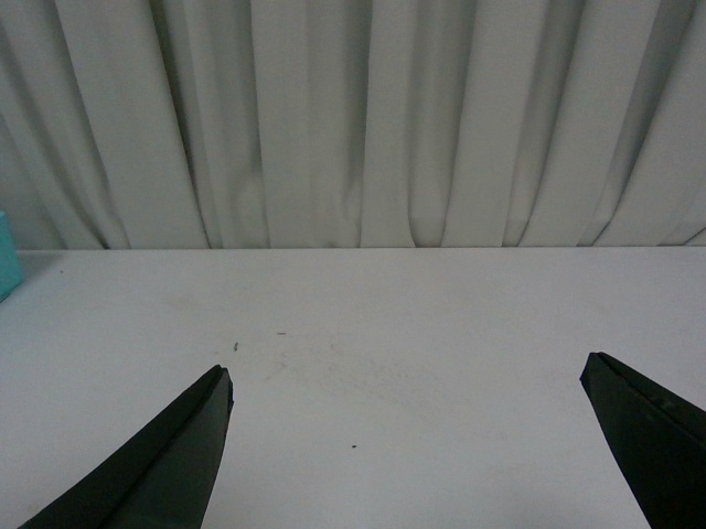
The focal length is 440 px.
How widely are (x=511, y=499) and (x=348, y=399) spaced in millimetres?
166

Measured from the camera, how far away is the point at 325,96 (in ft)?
1.77

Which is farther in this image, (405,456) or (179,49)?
(179,49)

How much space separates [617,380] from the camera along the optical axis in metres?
0.09

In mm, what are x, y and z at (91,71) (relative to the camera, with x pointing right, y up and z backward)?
(-302, 229, -501)

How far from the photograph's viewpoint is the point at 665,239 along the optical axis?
2.109ft

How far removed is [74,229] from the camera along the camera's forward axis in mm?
639

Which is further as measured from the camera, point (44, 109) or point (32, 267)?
point (32, 267)

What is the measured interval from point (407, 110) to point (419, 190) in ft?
0.37

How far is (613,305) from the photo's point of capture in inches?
22.49

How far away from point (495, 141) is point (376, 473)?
423mm

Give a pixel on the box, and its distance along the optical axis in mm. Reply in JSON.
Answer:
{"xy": [6, 259], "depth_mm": 563}

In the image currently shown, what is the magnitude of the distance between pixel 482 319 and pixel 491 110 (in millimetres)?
259

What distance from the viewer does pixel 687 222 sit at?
0.63 metres

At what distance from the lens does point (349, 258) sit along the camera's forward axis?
2.235ft

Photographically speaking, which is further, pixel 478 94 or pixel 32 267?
pixel 32 267

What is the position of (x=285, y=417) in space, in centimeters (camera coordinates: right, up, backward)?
(-6.4, -13.9, -41.3)

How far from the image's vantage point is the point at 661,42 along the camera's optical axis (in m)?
0.52
